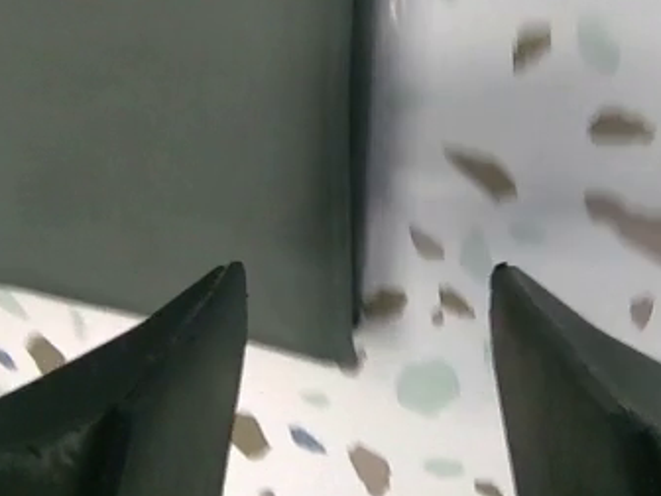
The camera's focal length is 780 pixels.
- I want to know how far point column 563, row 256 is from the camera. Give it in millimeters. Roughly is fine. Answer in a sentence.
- From the viewpoint of this photo, point column 563, row 256 is 177 mm away.
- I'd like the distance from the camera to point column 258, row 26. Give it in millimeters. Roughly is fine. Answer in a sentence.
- The distance between the camera and point column 258, row 26 comes out to 172 mm.
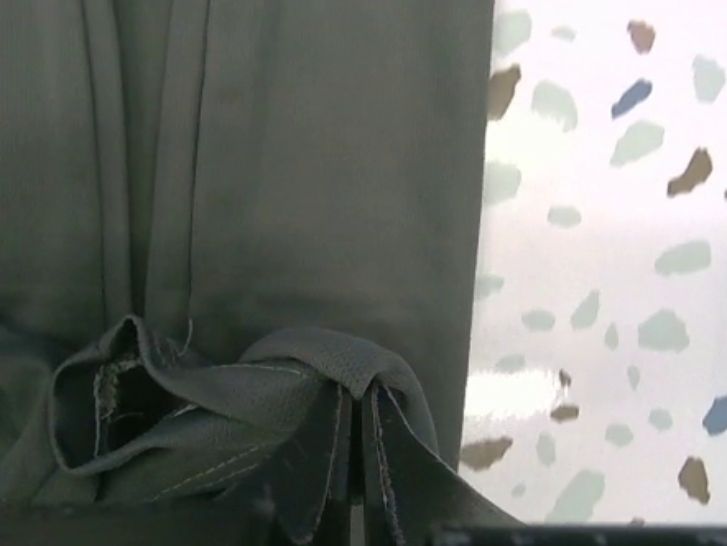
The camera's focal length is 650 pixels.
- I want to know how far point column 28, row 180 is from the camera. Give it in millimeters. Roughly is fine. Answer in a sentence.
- From the viewpoint of this photo, point column 28, row 180 is 191 mm away.
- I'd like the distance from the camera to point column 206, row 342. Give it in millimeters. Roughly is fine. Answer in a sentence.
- The distance between the camera and point column 206, row 342 comes out to 197 mm.
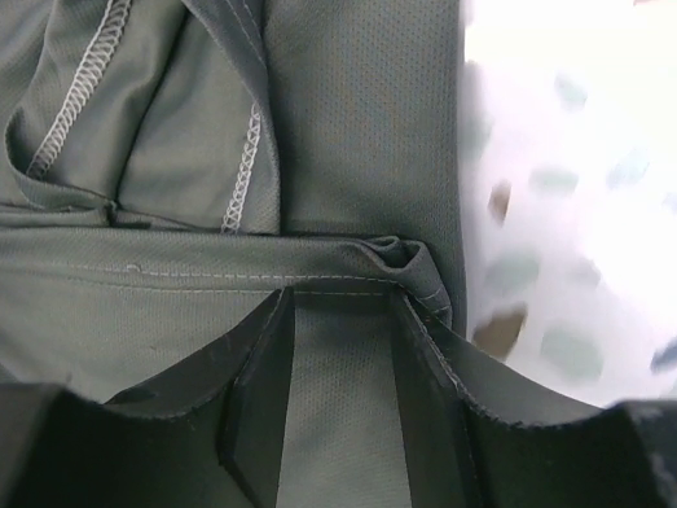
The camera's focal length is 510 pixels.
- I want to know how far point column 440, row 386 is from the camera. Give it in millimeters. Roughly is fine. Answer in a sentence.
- From the viewpoint of this photo, point column 440, row 386 is 80 mm away.
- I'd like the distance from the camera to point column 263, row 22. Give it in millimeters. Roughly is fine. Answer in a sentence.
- The distance between the camera and point column 263, row 22 comes out to 137 mm.
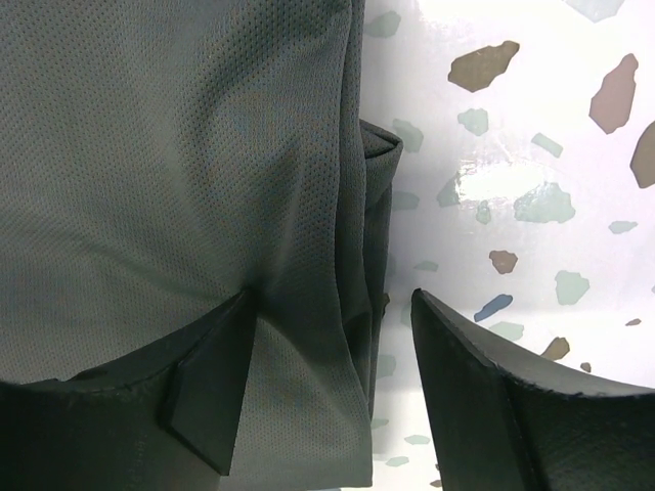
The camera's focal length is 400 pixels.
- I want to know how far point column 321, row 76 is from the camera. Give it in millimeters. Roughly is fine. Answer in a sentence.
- From the viewpoint of this photo, point column 321, row 76 is 103 mm away.
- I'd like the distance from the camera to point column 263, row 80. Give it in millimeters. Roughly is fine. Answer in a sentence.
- The distance between the camera and point column 263, row 80 comes out to 106 mm.
